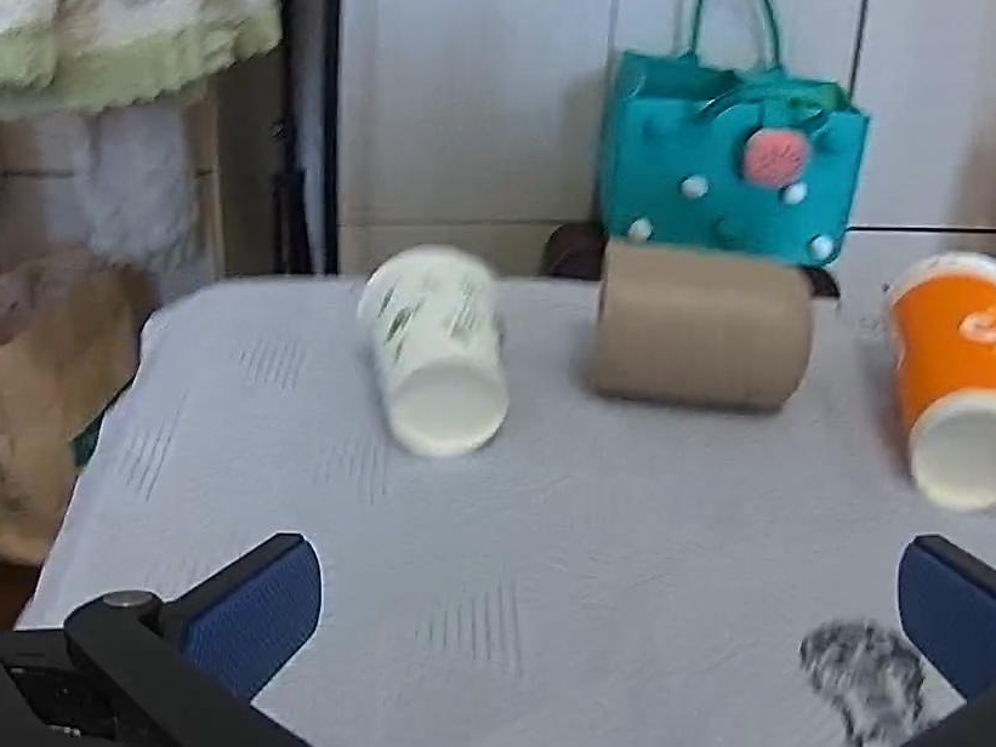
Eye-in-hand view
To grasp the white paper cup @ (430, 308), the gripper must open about 0.058 m.
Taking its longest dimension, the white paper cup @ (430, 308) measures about 0.103 m.
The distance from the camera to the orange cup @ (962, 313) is 0.442 m.
